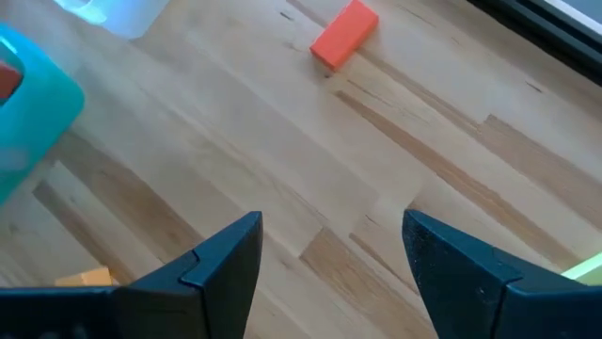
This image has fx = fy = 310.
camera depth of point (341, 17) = 27.2 centimetres
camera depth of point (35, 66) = 25.6 centimetres
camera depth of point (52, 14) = 32.8 centimetres
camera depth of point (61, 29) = 32.5 centimetres
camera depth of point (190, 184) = 29.2 centimetres
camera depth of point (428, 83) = 27.3 centimetres
